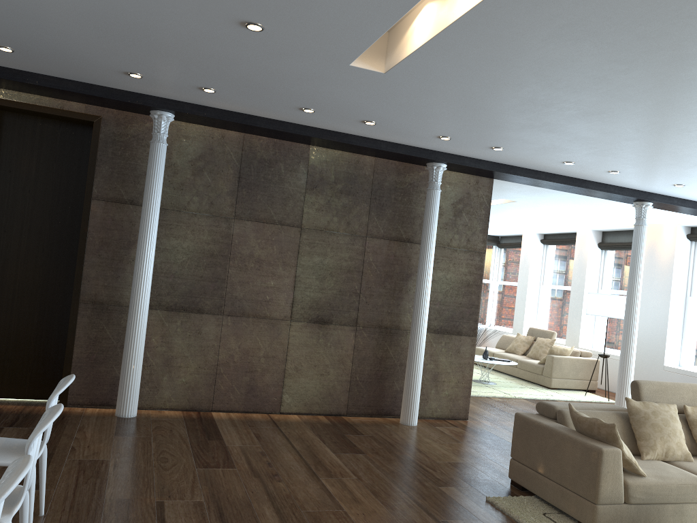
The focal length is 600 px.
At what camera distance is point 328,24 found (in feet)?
11.7

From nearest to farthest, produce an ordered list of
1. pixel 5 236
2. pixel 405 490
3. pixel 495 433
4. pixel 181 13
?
pixel 181 13
pixel 405 490
pixel 5 236
pixel 495 433

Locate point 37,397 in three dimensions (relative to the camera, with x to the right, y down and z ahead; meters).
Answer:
(-3.03, 1.33, 5.89)

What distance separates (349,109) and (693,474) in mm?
3962

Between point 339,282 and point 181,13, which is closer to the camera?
point 181,13

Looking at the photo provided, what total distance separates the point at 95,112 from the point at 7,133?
852mm

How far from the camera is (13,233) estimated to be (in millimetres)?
5807

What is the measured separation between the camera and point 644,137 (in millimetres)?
5151

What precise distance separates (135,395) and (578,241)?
9449mm

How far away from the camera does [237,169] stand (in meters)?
6.26

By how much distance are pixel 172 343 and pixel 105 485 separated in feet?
7.29

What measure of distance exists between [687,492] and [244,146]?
4.91 m

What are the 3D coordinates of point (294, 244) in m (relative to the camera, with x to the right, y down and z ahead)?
(-0.58, -0.18, 6.46)

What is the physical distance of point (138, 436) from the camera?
5088 mm

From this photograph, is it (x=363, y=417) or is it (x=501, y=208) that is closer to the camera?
(x=363, y=417)

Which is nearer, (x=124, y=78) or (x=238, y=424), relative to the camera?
(x=124, y=78)

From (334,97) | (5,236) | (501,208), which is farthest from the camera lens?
(501,208)

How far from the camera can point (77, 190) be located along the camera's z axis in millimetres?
5986

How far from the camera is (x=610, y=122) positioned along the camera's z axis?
4.82 metres

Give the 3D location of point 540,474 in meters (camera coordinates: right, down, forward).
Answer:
(1.45, 1.62, 4.58)

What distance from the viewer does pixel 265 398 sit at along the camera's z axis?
6380mm

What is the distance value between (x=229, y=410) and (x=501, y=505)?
3024mm

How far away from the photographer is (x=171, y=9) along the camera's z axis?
11.8 feet
